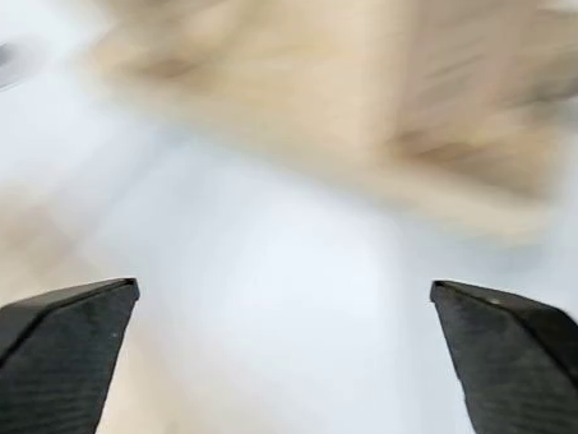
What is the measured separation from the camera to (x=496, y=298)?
0.076 meters

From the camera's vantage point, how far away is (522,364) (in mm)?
64

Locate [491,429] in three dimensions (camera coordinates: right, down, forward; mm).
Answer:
(40, 41, 72)

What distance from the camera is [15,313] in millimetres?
65

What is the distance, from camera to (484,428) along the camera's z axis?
0.243 feet

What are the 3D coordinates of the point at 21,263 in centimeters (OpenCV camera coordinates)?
(-13.0, 2.3, 18.4)

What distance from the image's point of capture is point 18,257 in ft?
0.609

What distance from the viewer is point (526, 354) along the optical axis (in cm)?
6.3

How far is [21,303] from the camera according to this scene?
0.070 m

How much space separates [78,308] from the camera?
2.83 inches

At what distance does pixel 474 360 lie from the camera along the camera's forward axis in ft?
0.261
